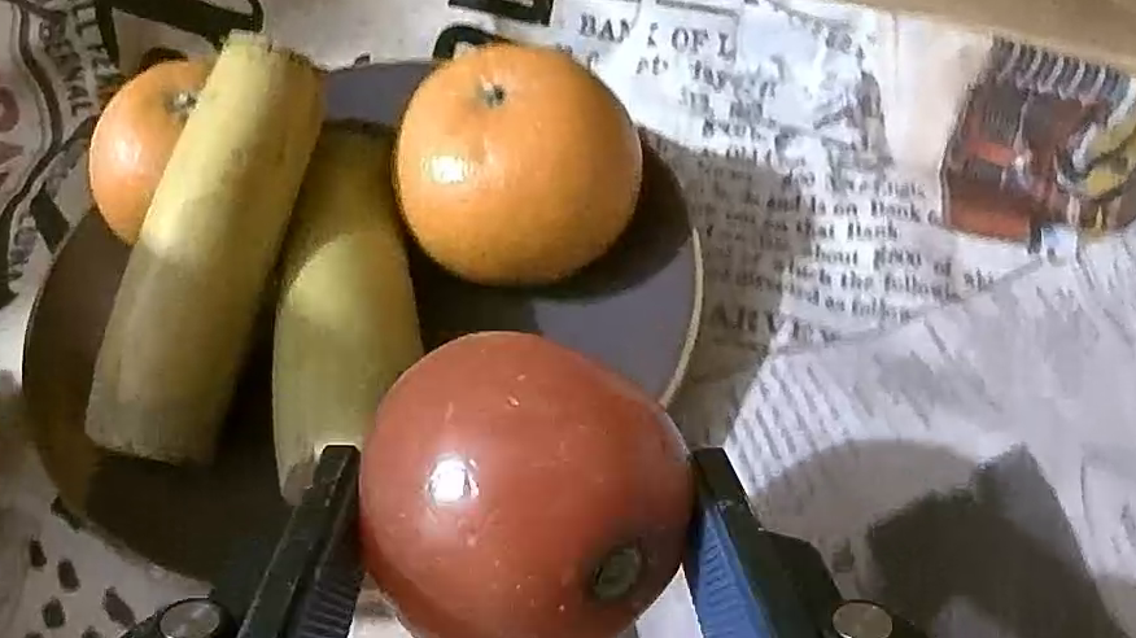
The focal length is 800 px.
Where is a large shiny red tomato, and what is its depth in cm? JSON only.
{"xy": [523, 484], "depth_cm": 9.2}
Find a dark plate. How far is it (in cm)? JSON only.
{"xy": [630, 309], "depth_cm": 20.7}
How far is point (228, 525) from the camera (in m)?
0.175
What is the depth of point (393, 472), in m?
0.099
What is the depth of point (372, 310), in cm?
18.1
